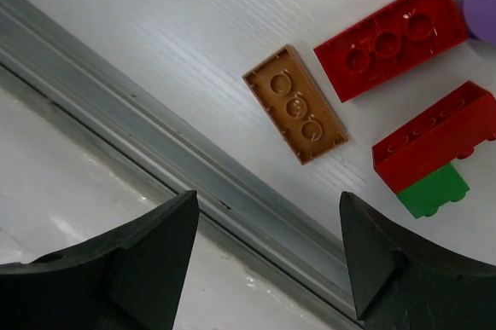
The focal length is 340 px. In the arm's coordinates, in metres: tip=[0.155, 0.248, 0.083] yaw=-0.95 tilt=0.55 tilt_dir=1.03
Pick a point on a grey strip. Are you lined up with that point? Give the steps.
Grey strip: pixel (38, 49)
Where the gripper would land: (293, 155)
Offset right in the image ≈ -0.182 m
Offset up in the image ≈ 0.058 m
Image right, in the arm's axes = (cos(yaw), sin(yaw)) = (cos(-0.95), sin(-0.95)) = (0.582, -0.813)
Image up, in the arm's axes = (-sin(yaw), cos(yaw)) = (0.813, 0.582)
Move = offset right × image right + offset up × image up = -0.182 × (0.582, -0.813) + 0.058 × (0.813, 0.582) = (-0.059, 0.182) m
Goal = tip + move = (0.155, 0.248) + (-0.059, 0.182) = (0.096, 0.430) m
Distance to move = √((-0.059)² + 0.182²) = 0.191 m
Lined up (within 0.02 m)? 0.191 ≥ 0.02, so no
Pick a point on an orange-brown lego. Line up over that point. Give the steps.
Orange-brown lego: pixel (279, 82)
Where the gripper would land: (293, 155)
Offset right in the image ≈ -0.009 m
Offset up in the image ≈ 0.042 m
Image right, in the arm's axes = (cos(yaw), sin(yaw)) = (cos(-0.95), sin(-0.95)) = (0.582, -0.813)
Image up, in the arm's axes = (-sin(yaw), cos(yaw)) = (0.813, 0.582)
Move = offset right × image right + offset up × image up = -0.009 × (0.582, -0.813) + 0.042 × (0.813, 0.582) = (0.029, 0.032) m
Goal = tip + move = (0.155, 0.248) + (0.029, 0.032) = (0.184, 0.280) m
Distance to move = √(0.029² + 0.032²) = 0.043 m
Lined up before the move (within 0.02 m)? 0.043 ≥ 0.02, so no
